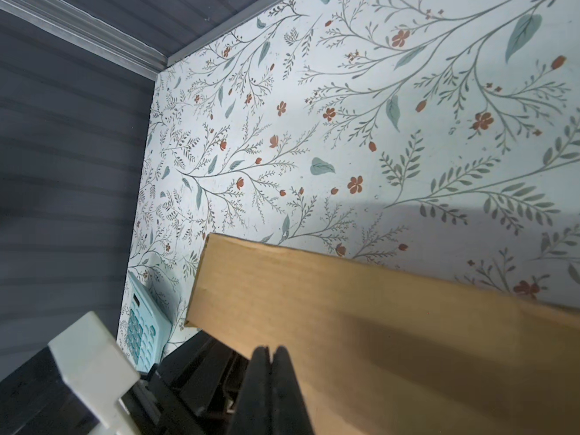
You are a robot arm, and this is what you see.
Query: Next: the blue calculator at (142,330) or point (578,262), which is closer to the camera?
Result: point (578,262)
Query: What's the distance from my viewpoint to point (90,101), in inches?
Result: 21.8 inches
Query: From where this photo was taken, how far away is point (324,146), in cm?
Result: 31.0 centimeters
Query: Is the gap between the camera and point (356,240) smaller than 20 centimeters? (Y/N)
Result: N
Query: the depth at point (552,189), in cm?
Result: 19.5 centimeters
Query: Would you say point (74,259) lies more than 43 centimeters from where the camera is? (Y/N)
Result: Y
